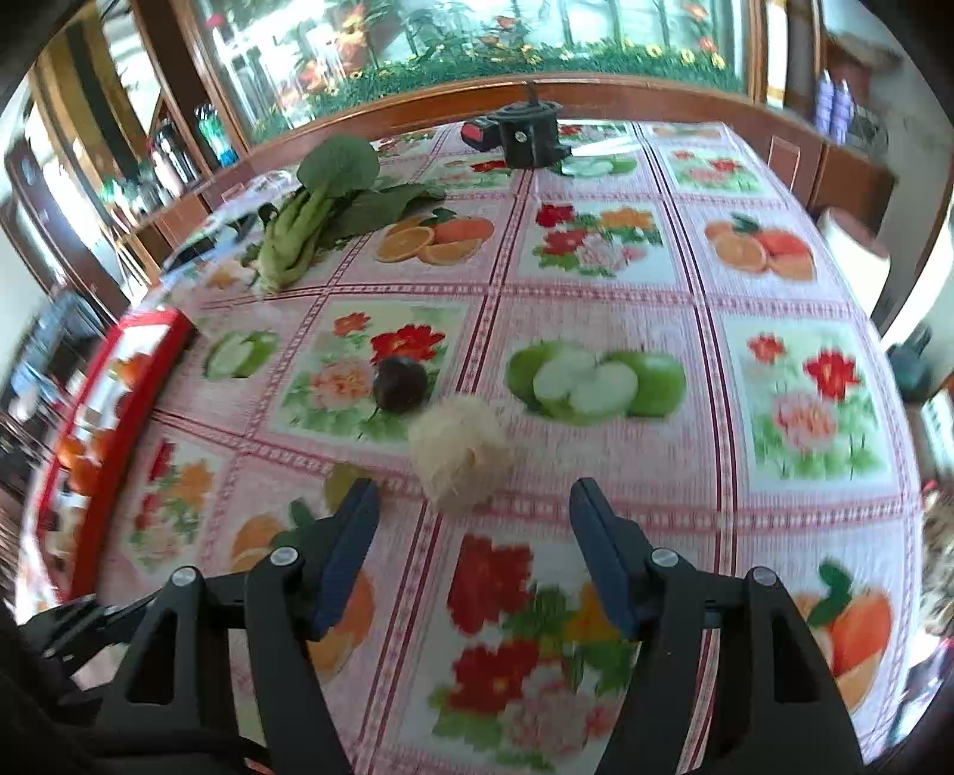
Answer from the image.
**Question:** Give your best guess for how wide the dark fruit at 402,378 is.
**Answer:** 25 millimeters

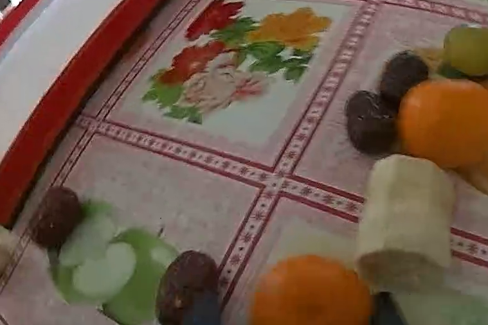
**Question:** Give your best guess for how wide the pale banana chunk at 409,200 is.
**Answer:** 28 millimeters

